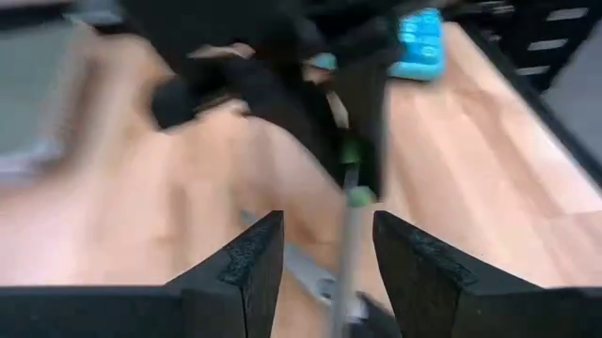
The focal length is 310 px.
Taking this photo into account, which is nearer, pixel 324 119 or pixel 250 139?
pixel 324 119

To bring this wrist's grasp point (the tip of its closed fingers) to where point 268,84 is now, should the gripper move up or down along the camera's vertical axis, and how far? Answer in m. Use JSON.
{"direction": "up", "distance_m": 0.057}

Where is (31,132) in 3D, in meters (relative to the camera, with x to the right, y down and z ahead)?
(-0.199, -0.029, 0.220)

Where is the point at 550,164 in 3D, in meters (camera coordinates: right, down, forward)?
(0.192, -0.006, 0.233)

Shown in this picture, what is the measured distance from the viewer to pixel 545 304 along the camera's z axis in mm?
40

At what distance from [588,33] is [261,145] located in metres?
0.493

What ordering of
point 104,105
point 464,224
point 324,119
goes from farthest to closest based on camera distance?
point 104,105
point 464,224
point 324,119

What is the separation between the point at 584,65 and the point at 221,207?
1.827 ft

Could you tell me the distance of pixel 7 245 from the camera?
0.203 meters

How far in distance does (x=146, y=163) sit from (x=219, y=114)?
0.249 ft

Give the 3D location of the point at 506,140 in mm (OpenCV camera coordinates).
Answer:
(168, -26, 250)

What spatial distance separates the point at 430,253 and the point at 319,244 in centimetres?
13.2

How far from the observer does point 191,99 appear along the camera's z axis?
14.9cm

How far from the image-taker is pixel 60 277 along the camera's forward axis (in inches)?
7.48

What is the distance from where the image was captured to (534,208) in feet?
0.691

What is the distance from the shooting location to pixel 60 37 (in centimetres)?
29.1

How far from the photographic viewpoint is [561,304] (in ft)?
0.124

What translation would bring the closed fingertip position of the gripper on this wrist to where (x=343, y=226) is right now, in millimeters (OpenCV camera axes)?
(17, 18, 96)

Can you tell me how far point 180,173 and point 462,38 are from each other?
334 millimetres

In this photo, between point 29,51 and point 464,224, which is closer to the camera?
point 464,224

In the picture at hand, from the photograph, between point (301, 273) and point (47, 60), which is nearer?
point (301, 273)

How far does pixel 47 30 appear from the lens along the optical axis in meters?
0.300

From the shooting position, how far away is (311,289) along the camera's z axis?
18.2 cm

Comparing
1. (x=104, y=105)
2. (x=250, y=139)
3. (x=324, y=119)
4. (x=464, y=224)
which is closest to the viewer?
(x=324, y=119)

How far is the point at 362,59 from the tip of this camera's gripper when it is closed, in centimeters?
6.3

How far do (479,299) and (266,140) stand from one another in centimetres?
21.8

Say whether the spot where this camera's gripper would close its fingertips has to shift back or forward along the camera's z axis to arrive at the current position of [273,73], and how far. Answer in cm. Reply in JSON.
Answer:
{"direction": "forward", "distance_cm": 2.2}
